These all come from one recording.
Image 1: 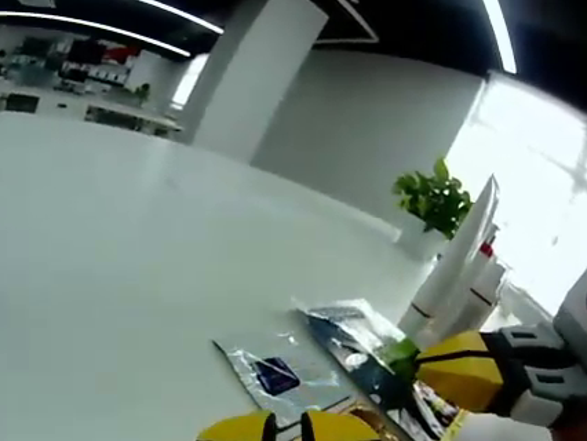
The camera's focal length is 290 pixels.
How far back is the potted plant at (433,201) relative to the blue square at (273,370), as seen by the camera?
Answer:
About 0.790 m.
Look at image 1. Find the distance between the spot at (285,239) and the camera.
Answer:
About 0.394 m.
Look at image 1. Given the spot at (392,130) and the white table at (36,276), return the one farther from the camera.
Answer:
The spot at (392,130).
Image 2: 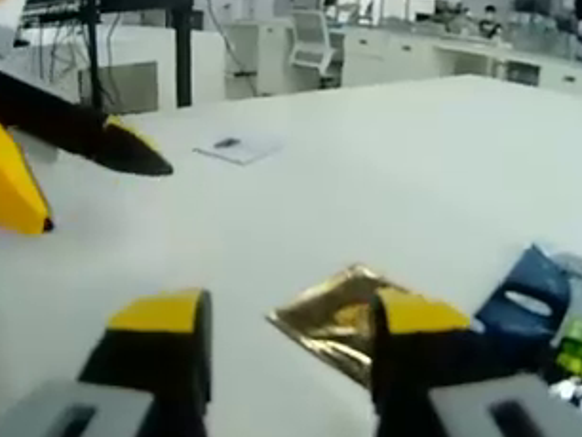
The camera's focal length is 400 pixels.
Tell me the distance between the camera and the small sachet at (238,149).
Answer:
About 0.379 m.
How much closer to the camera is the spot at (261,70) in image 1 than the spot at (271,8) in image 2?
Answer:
1.306 m.
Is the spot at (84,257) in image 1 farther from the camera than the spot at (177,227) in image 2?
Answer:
Nope.
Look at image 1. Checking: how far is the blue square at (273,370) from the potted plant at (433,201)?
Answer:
About 0.945 m.
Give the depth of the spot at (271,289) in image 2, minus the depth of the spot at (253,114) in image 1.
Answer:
-2.537 m.
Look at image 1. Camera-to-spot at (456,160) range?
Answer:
About 2.255 m.
